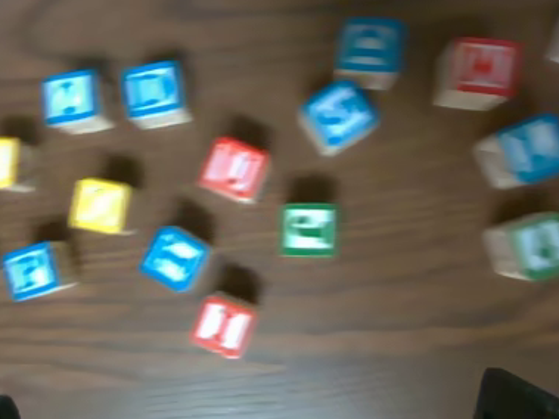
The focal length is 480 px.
Passing an item from the spot of the yellow-faced cube near [102, 195] to the spot of the red-lettered cube near [233, 173], which image direction does it move: right or left? Answer: right
From the camera's view, does putting your hand on the right side of the yellow-faced cube near [102, 195] and pushing move the yellow-faced cube near [102, 195] toward the red-lettered cube near [233, 173]? Answer: no
Scrolling through this picture from its lower end, which of the red-lettered cube near [233, 173] or the blue cube near [177, 253] do you come across first? Answer: the blue cube
